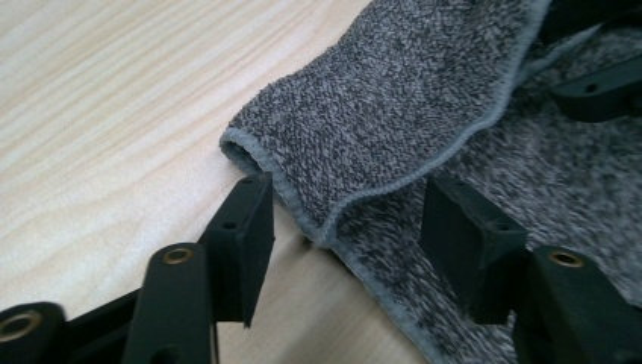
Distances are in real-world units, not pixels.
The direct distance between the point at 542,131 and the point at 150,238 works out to 16.8 centimetres.
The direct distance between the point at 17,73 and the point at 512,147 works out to 22.2 centimetres.
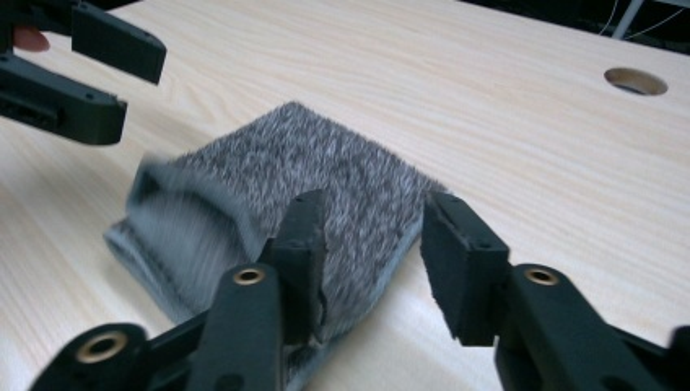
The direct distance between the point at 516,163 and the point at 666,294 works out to 10.9 centimetres.
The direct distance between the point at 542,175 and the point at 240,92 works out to 25.2 centimetres.
